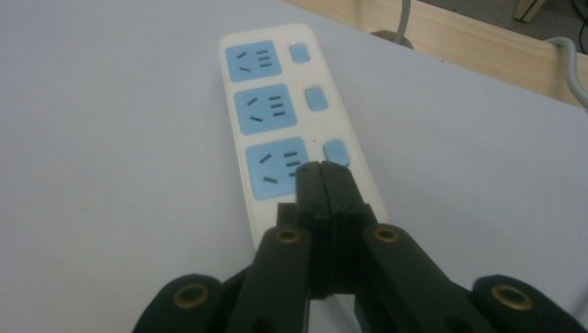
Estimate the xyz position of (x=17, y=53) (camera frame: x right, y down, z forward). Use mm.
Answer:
(-228, -94, 247)

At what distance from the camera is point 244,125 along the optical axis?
18.1cm

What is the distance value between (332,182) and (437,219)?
118mm

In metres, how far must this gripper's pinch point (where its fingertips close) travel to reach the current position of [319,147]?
0.065

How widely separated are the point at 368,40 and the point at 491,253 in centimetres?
18.6

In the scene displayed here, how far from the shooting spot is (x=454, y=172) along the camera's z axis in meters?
0.200

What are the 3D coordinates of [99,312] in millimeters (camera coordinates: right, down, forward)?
(-104, 78, 161)

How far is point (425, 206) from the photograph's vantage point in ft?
0.621

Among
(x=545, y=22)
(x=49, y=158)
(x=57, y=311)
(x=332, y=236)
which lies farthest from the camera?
(x=545, y=22)

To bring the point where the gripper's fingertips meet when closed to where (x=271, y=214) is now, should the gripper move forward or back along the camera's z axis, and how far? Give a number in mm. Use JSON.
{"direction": "forward", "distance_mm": 43}

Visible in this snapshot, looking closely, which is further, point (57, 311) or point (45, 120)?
point (45, 120)

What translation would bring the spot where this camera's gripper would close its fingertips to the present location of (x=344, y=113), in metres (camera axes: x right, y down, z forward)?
(0.023, -0.042, 0.074)

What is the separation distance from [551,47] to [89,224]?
41.2 cm

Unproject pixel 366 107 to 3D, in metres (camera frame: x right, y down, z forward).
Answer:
(0.055, -0.045, 0.224)

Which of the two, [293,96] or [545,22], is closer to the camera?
[293,96]

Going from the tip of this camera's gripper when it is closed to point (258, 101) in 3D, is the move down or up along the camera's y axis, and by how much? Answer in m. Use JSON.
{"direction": "up", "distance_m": 0.049}

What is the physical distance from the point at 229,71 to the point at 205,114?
0.128ft

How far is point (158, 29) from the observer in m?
0.262

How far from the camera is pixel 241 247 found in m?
0.177

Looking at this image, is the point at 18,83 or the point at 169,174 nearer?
the point at 169,174

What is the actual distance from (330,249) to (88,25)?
0.302m

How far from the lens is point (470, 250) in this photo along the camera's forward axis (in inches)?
6.96

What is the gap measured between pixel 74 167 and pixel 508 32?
39.5 cm

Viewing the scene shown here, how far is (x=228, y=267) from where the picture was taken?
6.77 inches

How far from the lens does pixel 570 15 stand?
4.222ft

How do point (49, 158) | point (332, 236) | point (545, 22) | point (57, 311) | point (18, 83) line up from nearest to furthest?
point (332, 236), point (57, 311), point (49, 158), point (18, 83), point (545, 22)

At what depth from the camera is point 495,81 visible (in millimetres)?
237
